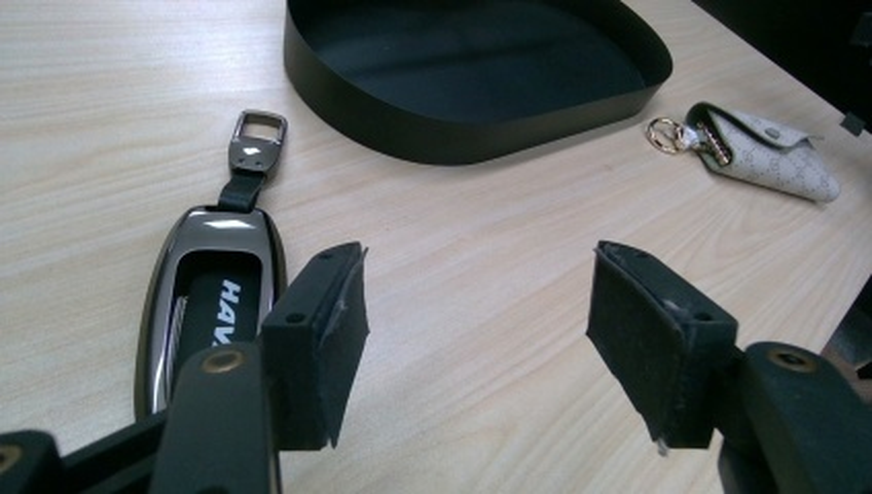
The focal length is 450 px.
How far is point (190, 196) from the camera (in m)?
0.18
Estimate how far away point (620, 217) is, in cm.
25.4
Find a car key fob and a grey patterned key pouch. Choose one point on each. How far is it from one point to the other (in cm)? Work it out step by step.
Car key fob: pixel (219, 278), depth ≈ 14.9 cm
Grey patterned key pouch: pixel (749, 149), depth ≈ 30.6 cm
Gap across the image ≈ 30.0 cm
Depth gap = 30.6 - 14.9 = 15.7 cm
Distance = √(gap across the image² + depth gap²) = √(30.0² + 15.7²) = 33.9 cm
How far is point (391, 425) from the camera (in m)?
0.15
